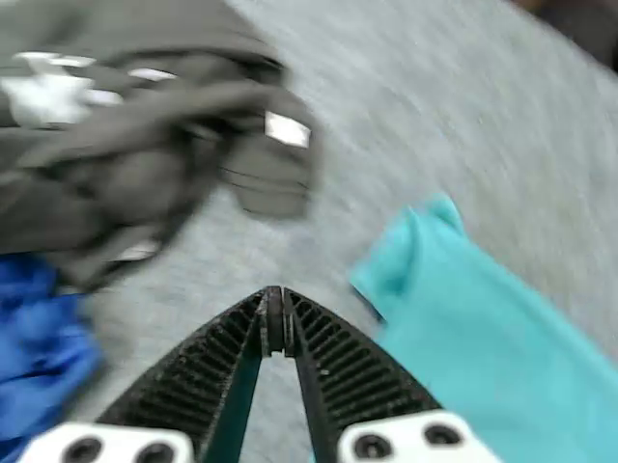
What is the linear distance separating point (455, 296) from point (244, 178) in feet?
0.443

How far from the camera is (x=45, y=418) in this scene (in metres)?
0.201

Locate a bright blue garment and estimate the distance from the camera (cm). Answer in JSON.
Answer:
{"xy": [39, 347], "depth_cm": 19.9}

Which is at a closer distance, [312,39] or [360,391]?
[360,391]

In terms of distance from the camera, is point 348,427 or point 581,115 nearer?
point 348,427

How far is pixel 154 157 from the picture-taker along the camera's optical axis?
0.212 metres

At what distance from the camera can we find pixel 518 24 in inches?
10.68

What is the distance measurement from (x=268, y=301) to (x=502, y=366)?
179mm

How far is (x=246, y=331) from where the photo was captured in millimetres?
115

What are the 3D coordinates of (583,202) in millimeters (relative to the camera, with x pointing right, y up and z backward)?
(172, 14, -264)

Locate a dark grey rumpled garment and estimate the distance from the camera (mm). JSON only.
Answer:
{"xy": [144, 124], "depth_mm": 206}

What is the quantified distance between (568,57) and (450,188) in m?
0.115

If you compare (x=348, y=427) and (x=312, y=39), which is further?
(x=312, y=39)

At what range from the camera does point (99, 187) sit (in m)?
0.206

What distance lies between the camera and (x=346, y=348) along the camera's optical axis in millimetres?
102

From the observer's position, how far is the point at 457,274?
0.816 feet

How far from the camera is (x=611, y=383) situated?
0.252 metres

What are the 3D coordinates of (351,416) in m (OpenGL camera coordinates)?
(0.010, -0.035, -0.082)

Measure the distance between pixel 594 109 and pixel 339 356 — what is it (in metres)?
0.265
